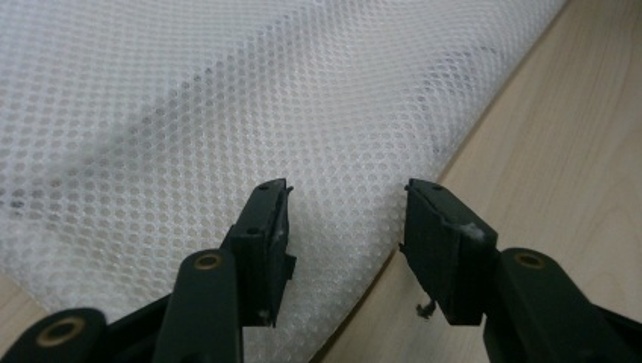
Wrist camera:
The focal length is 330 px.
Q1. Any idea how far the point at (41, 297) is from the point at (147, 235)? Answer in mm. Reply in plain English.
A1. The 3D distance between the point at (41, 297) and the point at (147, 235) comes to 28mm.

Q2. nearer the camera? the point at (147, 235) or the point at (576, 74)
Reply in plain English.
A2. The nearer to the camera, of the point at (147, 235) and the point at (576, 74), is the point at (147, 235).

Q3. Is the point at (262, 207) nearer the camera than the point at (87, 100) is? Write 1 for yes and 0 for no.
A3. 1

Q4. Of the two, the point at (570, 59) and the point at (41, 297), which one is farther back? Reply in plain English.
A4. For the point at (570, 59) versus the point at (41, 297), the deeper object is the point at (570, 59).

